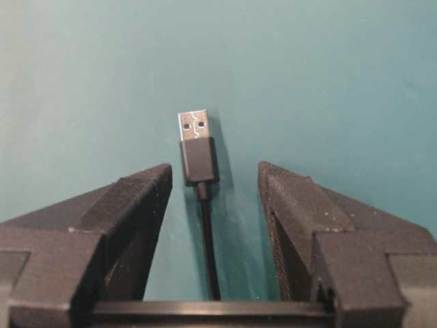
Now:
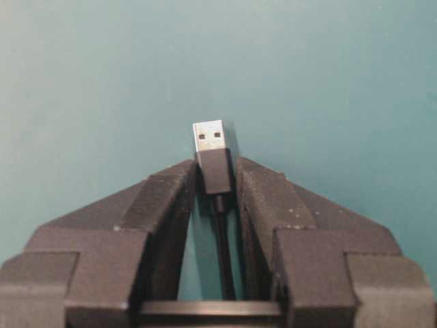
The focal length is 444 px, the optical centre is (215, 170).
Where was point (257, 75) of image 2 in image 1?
[197, 103]
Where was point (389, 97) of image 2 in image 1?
[312, 115]
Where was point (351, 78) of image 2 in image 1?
[279, 101]
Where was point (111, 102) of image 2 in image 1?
[69, 136]
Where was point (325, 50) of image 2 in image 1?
[254, 78]
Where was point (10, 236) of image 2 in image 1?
out of view
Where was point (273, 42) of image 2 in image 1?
[209, 73]
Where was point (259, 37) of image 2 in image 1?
[197, 70]
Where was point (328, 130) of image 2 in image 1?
[260, 148]
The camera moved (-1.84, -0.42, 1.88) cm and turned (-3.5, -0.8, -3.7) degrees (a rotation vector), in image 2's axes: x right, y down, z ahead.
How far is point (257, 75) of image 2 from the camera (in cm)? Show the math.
Same point in image 1: (197, 103)
Lens distortion: small
Corrected for the turn = (197, 103) rotated by (3.5, 0.8, 3.7) degrees = (208, 74)
Disparity in x = 208 - 257 = -49 px
Pixels from centre = 208 - 215 = -7 px
Depth = (focal length * move right - pixels from centre * move ahead) / disparity = (444 * (-1.84) - (-7) * 1.88) / (-49) = (-816.96 - (-13.16)) / (-49) = -803.8 / (-49) = 16.4 cm
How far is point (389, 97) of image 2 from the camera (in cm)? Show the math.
Same point in image 1: (312, 115)
Lens distortion: small
Corrected for the turn = (312, 115) rotated by (3.5, 0.8, 3.7) degrees = (324, 94)
Disparity in x = 324 - 389 = -65 px
Pixels from centre = 324 - 215 = 109 px
Depth = (focal length * move right - pixels from centre * move ahead) / disparity = (444 * (-1.84) - 109 * 1.88) / (-65) = (-816.96 - 204.92) / (-65) = -1021.88 / (-65) = 15.7 cm
